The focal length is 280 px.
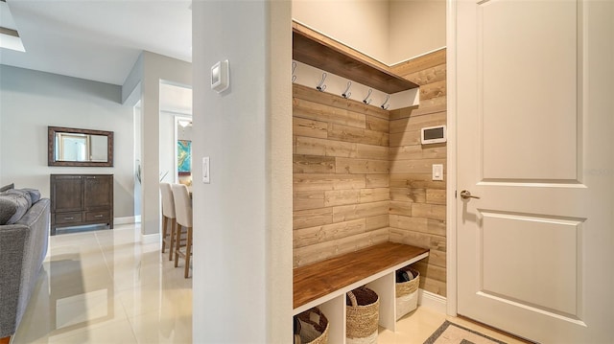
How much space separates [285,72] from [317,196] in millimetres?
1036

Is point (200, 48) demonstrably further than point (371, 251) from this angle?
No

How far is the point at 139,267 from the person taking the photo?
3.18 m

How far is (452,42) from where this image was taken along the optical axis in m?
2.04

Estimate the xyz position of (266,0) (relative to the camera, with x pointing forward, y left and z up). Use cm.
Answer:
(96, 14, 58)

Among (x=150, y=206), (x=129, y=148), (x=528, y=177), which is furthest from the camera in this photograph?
(x=129, y=148)

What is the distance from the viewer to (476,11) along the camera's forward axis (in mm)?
1951

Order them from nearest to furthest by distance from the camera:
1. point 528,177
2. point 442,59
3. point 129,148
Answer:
1. point 528,177
2. point 442,59
3. point 129,148

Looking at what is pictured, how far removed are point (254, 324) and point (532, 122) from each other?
1.94 m

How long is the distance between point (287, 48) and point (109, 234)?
211 inches

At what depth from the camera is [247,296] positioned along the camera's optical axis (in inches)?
42.8

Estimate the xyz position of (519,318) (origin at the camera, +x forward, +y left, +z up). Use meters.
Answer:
(1.79, -1.36, -0.94)

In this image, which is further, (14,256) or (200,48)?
(14,256)

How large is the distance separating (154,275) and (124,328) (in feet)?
3.38

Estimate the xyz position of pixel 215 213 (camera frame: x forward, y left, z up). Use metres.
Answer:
(1.30, 0.42, -0.19)

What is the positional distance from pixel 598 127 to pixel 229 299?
2.08 metres

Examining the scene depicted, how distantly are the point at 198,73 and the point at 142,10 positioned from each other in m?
2.38

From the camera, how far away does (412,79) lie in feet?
7.50

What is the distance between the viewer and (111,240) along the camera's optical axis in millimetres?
4492

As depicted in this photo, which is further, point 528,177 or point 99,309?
point 99,309

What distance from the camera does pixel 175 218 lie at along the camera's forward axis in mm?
3381

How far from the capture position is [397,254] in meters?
2.07

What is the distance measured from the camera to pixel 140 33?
11.7 ft
